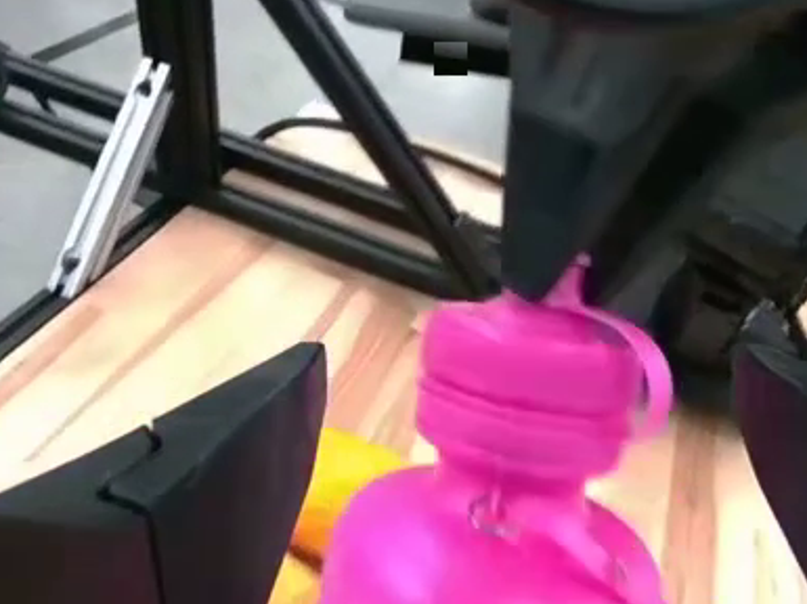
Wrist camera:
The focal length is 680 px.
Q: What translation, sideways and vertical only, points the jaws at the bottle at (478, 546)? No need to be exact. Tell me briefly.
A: The move is 9mm to the left and 34mm down.
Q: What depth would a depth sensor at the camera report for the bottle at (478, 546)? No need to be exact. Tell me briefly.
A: I'd say 119mm.
